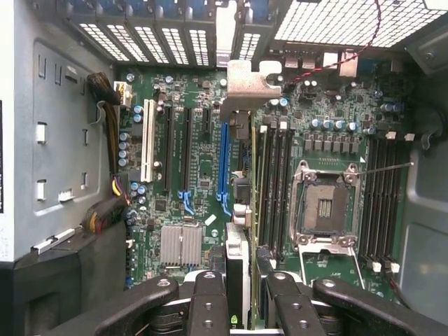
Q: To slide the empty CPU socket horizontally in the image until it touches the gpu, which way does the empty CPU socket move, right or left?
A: Left.
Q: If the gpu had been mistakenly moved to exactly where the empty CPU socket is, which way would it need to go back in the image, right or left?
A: Left.
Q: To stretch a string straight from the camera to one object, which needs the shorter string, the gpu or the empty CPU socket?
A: The gpu.
